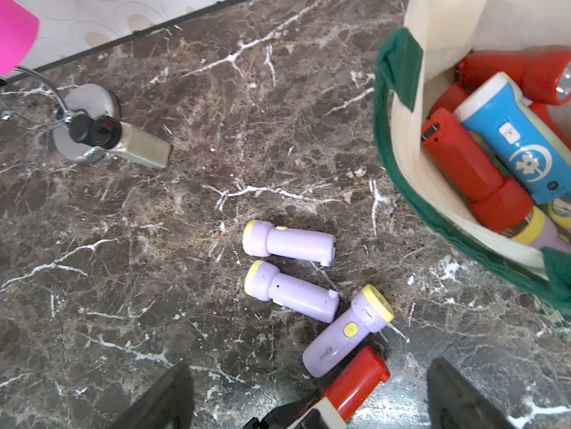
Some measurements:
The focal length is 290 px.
In image coordinates, is the lilac flashlight seen at (368, 314) located right or left of the blue flashlight seen at (494, 114)? Left.
Image-space vertical direction of the lilac flashlight seen at (368, 314) relative to the blue flashlight seen at (494, 114): up or down? Down.
